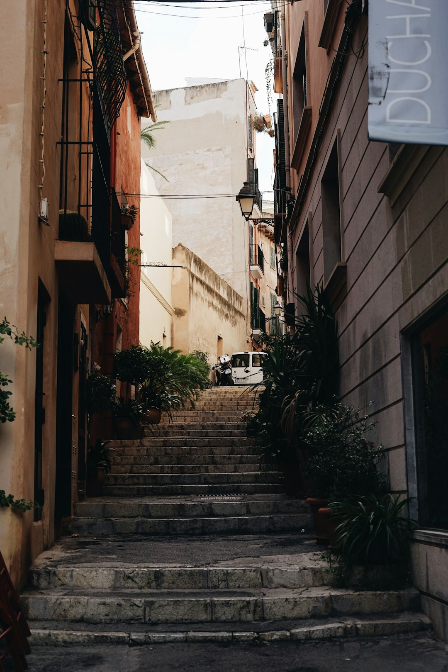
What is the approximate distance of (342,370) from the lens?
8.24m

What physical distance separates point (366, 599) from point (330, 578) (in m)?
0.45

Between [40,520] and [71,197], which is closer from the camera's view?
[40,520]

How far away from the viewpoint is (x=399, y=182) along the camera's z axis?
5469 millimetres

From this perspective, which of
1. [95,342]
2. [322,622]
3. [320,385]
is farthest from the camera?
[95,342]

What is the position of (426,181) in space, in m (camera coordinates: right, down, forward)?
(1.33, -1.02, 4.90)

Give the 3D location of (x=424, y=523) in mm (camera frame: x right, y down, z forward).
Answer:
(1417, 1321, 5254)

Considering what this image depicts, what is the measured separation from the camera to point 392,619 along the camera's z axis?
5020 mm

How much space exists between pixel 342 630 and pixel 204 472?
5.96 meters

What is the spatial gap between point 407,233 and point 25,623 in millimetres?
3632

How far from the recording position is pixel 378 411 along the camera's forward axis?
248 inches

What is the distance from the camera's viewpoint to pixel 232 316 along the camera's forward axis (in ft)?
102

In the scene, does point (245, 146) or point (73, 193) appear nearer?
point (73, 193)

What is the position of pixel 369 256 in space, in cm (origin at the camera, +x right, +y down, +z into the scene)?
(130, -71, 662)

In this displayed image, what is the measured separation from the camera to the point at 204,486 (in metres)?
10.0

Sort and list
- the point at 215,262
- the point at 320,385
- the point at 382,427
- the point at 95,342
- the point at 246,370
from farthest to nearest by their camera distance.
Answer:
1. the point at 215,262
2. the point at 246,370
3. the point at 95,342
4. the point at 320,385
5. the point at 382,427

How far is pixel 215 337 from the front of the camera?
1111 inches

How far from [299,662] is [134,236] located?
14.0m

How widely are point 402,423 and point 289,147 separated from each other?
32.2ft

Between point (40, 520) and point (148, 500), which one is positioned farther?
point (148, 500)

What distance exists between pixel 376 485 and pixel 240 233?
1023 inches

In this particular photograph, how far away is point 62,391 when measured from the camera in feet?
27.0

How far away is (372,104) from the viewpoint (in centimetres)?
402
